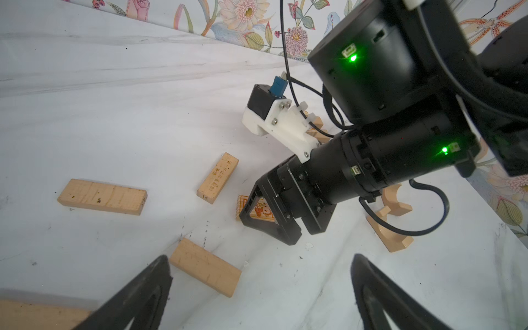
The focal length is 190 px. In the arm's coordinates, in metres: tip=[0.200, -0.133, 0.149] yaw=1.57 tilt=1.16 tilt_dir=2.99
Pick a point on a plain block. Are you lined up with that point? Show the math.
Plain block: pixel (205, 267)
Where the gripper would land if lowered straight down: (219, 293)
Offset right in the picture ≈ -0.018 m
Offset up in the picture ≈ 0.022 m
Picture right, in the arm's axes = (cos(yaw), sin(yaw)) = (cos(1.57), sin(1.57)) = (0.001, 1.000)
Picture up, in the arm's axes = (-sin(yaw), cos(yaw)) = (-1.000, 0.001)
Move = offset right × picture right + offset up × picture up = -0.018 × (0.001, 1.000) + 0.022 × (-1.000, 0.001) = (-0.022, -0.018) m
New position = tip + move = (0.200, -0.133) + (-0.022, -0.018) = (0.178, -0.151) m
Distance to move = √((-0.022)² + (-0.018)²) = 0.028 m
Lined up (within 0.02 m)? 0.028 ≥ 0.02, so no
